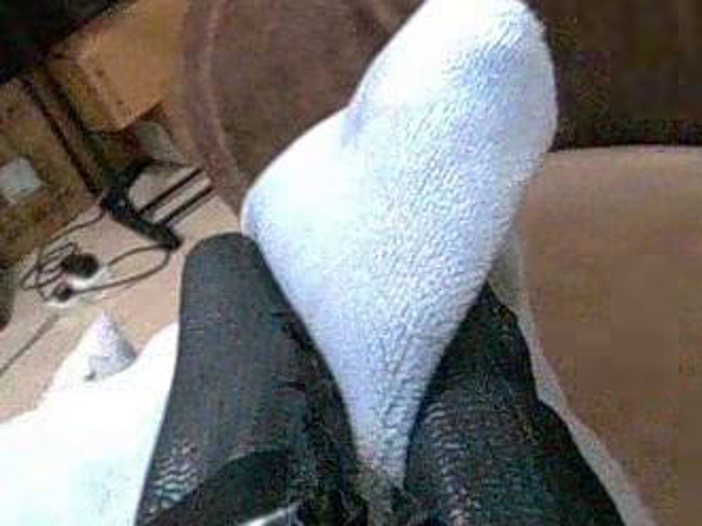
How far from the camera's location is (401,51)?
7.8cm

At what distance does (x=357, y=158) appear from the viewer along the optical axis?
0.074 m

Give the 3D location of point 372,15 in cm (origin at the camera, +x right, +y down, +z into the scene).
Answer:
(1.7, -21.0, 72.1)

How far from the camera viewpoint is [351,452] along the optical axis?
65 millimetres

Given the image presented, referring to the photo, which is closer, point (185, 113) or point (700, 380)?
point (700, 380)

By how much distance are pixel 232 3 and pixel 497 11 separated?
0.690m

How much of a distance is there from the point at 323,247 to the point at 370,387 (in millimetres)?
13

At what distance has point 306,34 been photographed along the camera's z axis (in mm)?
724

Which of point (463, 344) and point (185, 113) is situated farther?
point (185, 113)

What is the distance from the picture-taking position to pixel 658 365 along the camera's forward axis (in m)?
0.465

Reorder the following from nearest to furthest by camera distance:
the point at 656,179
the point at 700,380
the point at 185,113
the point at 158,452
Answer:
1. the point at 158,452
2. the point at 700,380
3. the point at 656,179
4. the point at 185,113

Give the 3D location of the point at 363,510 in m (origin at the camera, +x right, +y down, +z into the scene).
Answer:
(0.001, 0.017, 0.062)

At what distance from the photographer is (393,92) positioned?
0.075m

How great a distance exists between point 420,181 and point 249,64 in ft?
2.242

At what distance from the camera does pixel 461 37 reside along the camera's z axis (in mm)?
72

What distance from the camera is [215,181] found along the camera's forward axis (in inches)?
30.94

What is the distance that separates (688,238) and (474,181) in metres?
0.524

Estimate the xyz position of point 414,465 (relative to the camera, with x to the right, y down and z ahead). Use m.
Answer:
(0.004, 0.015, 0.064)

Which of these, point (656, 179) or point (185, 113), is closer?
point (656, 179)

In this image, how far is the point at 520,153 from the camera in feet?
0.234

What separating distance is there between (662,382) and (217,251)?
40.4 centimetres

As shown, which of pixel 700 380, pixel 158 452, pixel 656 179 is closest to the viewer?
pixel 158 452
